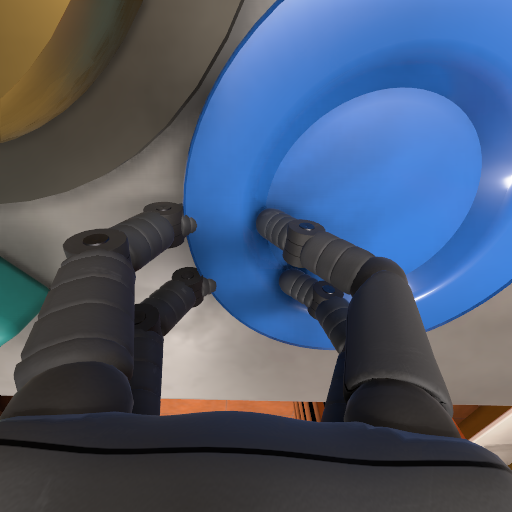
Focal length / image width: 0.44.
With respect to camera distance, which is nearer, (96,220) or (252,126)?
(252,126)

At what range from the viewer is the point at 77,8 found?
64 millimetres

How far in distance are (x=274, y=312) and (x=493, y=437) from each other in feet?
8.120

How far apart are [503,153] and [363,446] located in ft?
0.476

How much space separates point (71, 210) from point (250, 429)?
147 mm

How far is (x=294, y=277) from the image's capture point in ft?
0.441

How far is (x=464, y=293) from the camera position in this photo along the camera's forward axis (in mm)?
146

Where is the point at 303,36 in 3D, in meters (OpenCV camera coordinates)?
(0.015, -0.071, 0.077)

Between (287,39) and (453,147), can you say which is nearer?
(287,39)

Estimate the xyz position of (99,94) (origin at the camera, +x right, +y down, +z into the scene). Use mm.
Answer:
(-62, -64, 95)

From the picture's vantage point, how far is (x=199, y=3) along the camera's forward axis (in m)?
0.082

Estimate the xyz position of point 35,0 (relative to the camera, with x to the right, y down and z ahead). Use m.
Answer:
(-0.057, -0.066, 0.062)

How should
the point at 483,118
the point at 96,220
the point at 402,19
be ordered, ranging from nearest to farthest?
the point at 402,19 < the point at 483,118 < the point at 96,220

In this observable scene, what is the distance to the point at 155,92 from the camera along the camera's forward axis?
9.6 centimetres

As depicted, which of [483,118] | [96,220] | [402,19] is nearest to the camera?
[402,19]

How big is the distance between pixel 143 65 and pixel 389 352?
12.3 centimetres

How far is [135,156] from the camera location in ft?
0.381

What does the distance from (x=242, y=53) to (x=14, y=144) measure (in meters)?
0.105

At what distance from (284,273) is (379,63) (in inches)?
3.92

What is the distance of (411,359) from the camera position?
0.048m

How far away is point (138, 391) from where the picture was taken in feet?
0.242

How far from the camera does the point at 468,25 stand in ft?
0.258

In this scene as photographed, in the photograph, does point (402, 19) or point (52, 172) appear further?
point (52, 172)
